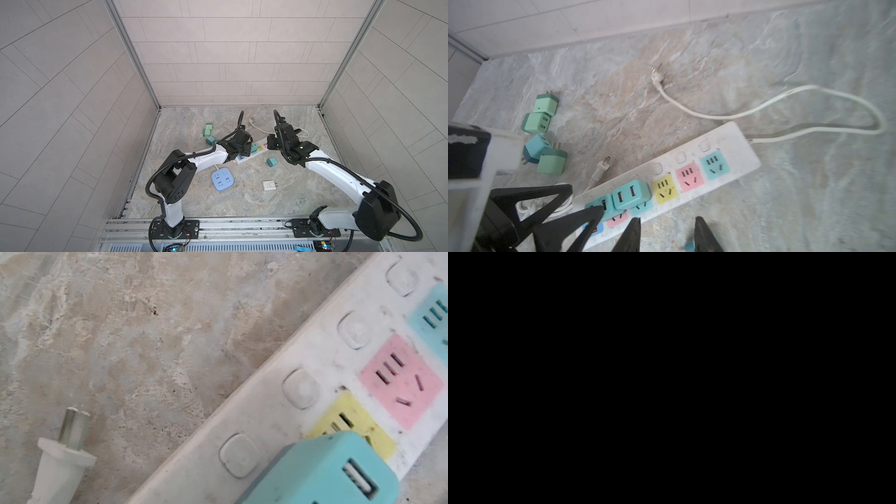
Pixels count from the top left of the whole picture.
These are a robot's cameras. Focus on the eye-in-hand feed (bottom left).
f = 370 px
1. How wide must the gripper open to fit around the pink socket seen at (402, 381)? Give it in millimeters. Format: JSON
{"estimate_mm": 34}
